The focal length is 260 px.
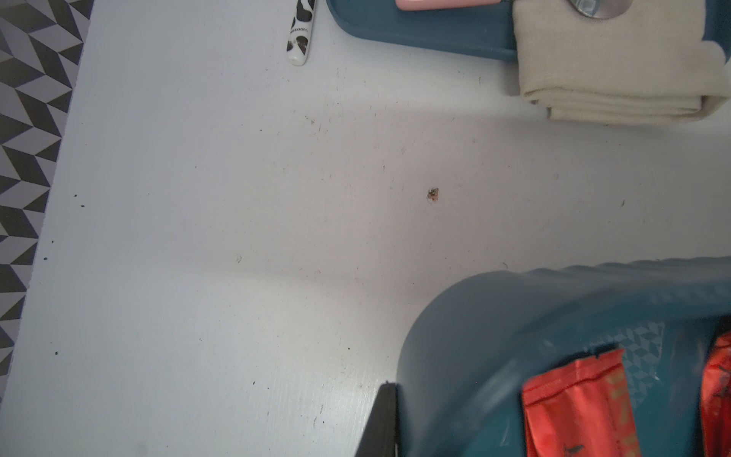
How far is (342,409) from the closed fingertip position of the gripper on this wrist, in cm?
12.6

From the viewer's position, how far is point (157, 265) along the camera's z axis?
0.722 feet

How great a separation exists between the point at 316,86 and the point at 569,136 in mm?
210

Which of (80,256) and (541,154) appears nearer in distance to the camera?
(541,154)

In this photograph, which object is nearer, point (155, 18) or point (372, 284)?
point (372, 284)

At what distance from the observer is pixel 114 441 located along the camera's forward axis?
8.15 inches

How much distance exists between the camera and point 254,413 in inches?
7.88

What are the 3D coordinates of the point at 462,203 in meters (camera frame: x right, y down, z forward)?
(0.069, -0.023, 0.202)

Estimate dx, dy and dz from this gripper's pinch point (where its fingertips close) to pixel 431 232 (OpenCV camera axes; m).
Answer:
(0.044, -0.052, 0.106)

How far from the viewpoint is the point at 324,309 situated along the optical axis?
20.3cm

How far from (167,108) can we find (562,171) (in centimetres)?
34.5

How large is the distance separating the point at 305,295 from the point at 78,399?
209mm

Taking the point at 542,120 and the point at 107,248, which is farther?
the point at 107,248

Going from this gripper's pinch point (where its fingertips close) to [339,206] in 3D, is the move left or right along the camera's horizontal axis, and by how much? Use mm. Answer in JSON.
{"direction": "left", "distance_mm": 30}

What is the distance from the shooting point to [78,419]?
211 millimetres

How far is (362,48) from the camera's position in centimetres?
22.3

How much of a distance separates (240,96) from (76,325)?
23.3cm

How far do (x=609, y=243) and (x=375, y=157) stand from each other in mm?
188

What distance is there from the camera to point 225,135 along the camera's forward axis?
22.7 cm

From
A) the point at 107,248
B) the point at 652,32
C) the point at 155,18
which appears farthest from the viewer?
the point at 155,18

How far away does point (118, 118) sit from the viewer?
24.1 cm

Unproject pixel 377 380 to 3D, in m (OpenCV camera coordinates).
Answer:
(0.002, 0.103, 0.194)

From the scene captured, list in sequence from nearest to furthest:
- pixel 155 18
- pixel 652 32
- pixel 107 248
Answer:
pixel 652 32 → pixel 107 248 → pixel 155 18

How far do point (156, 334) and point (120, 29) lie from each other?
0.917ft

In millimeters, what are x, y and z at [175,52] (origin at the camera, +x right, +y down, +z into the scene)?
(-190, -163, 243)

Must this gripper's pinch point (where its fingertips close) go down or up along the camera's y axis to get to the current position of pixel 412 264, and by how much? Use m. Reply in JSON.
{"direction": "up", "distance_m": 0.029}

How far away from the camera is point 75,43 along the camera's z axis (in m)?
0.25
